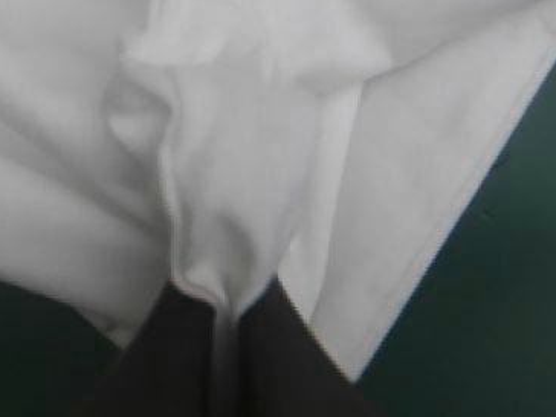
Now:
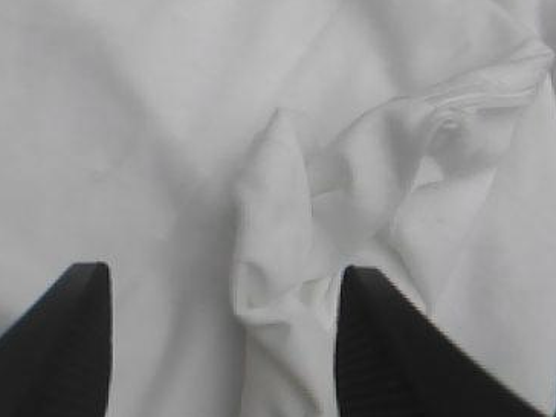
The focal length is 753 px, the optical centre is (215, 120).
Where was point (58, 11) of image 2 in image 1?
out of view
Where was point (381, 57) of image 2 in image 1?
out of view
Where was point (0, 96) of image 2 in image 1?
out of view
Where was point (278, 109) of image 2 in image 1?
out of view
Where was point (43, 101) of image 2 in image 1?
out of view
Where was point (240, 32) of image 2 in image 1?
out of view
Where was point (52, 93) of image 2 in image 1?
out of view
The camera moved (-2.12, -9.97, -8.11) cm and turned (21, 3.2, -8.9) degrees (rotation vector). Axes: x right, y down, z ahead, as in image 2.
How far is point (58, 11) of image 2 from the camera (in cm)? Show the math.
Match in image 1: out of view, so can't triangulate
Depth: about 29.2 cm
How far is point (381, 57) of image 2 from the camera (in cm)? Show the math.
Match in image 1: out of view, so can't triangulate
Depth: about 27.6 cm
